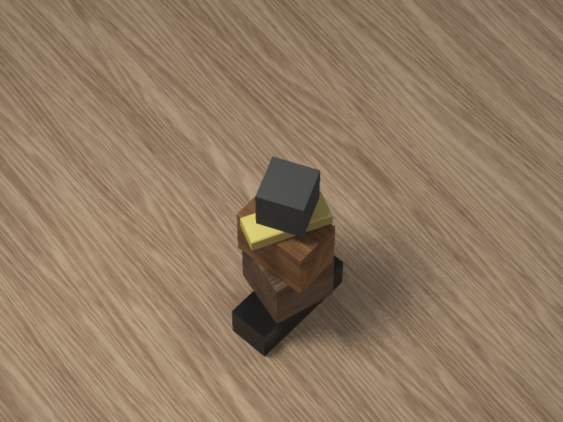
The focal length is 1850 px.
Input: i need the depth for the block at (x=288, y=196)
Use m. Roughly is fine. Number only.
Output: 1.3
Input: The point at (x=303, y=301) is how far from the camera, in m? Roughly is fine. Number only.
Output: 1.4
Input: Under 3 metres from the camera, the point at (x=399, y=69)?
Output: yes
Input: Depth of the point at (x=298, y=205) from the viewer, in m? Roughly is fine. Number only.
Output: 1.3
